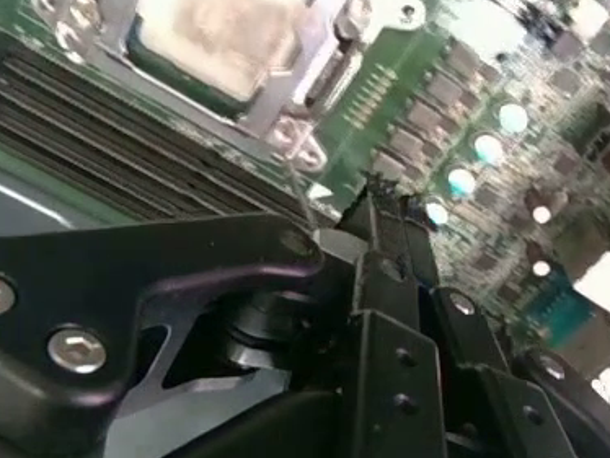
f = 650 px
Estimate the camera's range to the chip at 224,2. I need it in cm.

19.0 cm.

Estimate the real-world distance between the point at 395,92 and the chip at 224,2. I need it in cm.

5.8 cm.

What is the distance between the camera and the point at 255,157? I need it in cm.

22.2 cm.

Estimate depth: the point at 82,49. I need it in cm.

20.5 cm.

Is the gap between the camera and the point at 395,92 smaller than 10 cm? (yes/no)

No.

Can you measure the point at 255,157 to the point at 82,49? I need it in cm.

6.3 cm.

